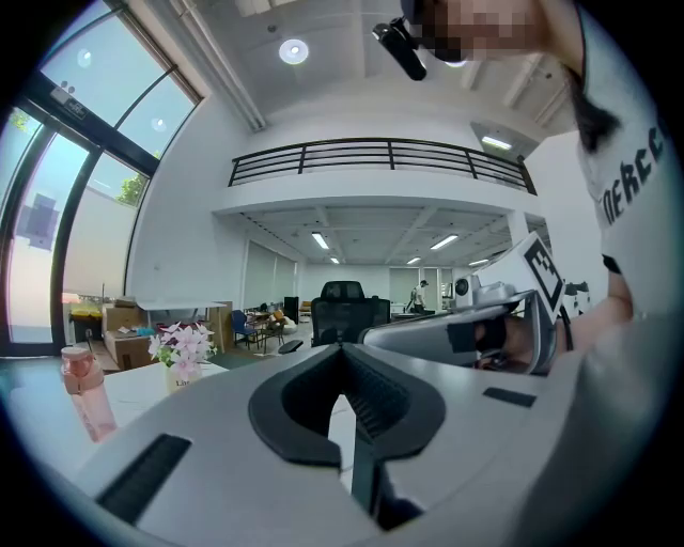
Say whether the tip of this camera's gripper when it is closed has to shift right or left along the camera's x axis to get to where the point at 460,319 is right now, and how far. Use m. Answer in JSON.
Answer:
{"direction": "right", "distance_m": 0.070}

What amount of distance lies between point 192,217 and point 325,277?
3.64m

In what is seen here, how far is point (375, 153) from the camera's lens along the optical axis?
2231 millimetres

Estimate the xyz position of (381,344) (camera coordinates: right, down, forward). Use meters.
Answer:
(0.026, 0.049, 0.098)

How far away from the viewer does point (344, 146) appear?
2.29 metres

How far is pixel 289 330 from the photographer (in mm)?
3663

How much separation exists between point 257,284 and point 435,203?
12.821ft

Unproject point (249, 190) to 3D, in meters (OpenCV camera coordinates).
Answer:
(-1.421, -1.233, 2.188)

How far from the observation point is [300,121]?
2531 mm

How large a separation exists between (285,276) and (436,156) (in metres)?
4.75

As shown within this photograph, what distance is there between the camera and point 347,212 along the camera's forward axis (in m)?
2.80

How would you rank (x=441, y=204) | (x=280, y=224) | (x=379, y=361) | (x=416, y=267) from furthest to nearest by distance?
(x=416, y=267) > (x=280, y=224) > (x=441, y=204) > (x=379, y=361)

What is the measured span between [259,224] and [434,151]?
380.5 cm

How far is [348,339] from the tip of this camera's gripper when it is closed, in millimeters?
1138

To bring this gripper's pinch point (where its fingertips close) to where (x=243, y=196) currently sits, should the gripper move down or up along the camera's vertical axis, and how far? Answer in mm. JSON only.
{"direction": "up", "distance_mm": 1209}

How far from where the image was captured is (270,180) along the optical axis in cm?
216.2

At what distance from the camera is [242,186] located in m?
2.22

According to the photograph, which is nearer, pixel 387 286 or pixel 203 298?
pixel 203 298

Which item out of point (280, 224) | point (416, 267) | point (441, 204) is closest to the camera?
point (441, 204)

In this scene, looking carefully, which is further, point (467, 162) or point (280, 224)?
point (280, 224)

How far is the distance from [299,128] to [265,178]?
128.8 cm

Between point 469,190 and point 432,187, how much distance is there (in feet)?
2.09

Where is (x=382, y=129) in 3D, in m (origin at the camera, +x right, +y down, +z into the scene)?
(0.733, -2.464, 2.273)

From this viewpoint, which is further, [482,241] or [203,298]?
[482,241]

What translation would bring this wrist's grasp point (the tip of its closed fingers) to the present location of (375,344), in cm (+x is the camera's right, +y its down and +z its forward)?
(1.5, -0.4, -1.1)

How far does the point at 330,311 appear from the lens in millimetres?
1232

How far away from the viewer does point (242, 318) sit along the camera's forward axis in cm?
270.7
